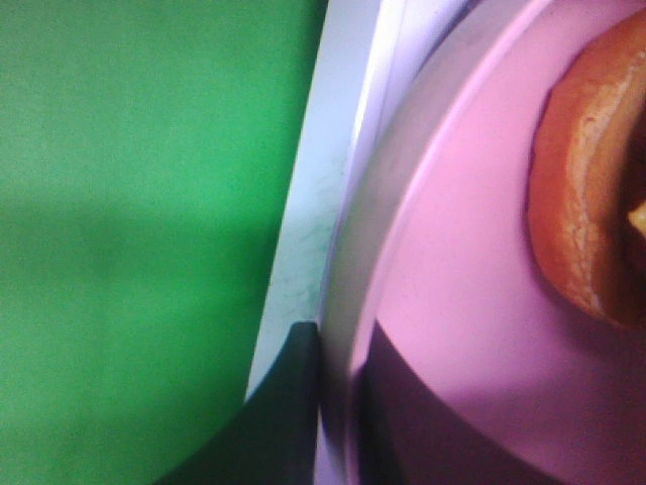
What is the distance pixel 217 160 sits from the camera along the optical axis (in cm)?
16.8

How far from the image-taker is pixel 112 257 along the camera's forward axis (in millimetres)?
154

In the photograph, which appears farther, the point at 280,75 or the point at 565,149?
the point at 280,75

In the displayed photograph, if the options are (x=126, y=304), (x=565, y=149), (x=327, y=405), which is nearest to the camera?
(x=327, y=405)

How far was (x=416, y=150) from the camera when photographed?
8.3cm

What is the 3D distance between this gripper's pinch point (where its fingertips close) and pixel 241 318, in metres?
0.069

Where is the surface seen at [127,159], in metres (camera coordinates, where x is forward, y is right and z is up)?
(0.152, -0.058, 0.019)

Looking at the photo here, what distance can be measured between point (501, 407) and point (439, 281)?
47 millimetres

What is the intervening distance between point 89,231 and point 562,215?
132 mm

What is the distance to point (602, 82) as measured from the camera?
0.406 ft

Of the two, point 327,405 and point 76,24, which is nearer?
point 327,405

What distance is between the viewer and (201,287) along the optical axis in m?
0.172

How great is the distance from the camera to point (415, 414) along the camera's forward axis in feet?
0.261

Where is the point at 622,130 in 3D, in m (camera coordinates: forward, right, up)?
(0.126, 0.074, 0.023)

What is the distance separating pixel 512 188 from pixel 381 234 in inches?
2.56

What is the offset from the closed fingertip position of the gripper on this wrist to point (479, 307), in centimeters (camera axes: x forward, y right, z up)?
(1.7, 4.2, 0.8)

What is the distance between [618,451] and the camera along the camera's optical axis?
0.164 metres

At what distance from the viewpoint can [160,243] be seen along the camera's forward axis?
0.162 metres

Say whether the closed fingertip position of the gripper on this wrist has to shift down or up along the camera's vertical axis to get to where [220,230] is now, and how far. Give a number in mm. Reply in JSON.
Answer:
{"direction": "up", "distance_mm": 29}

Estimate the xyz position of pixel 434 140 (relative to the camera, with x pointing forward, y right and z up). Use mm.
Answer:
(80, 18, 13)

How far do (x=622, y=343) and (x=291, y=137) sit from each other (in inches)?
5.08

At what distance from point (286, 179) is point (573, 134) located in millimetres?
95

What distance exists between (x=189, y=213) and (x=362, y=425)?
0.099 metres

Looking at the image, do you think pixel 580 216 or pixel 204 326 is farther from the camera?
pixel 204 326

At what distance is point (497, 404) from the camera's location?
0.145m

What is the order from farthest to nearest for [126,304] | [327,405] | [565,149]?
[126,304]
[565,149]
[327,405]

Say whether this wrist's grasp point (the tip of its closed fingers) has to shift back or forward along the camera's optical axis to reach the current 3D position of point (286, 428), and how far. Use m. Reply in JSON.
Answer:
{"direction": "back", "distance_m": 0.049}
